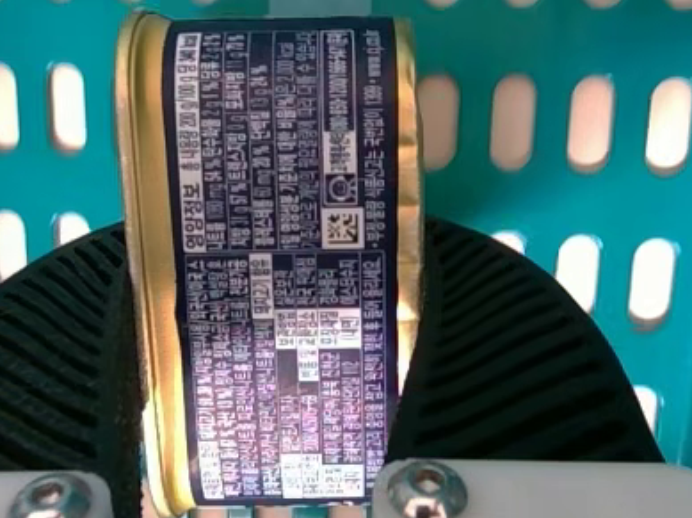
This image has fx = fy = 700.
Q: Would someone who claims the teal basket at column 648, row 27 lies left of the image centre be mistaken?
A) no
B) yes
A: B
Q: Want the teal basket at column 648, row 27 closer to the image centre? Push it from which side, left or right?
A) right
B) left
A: A
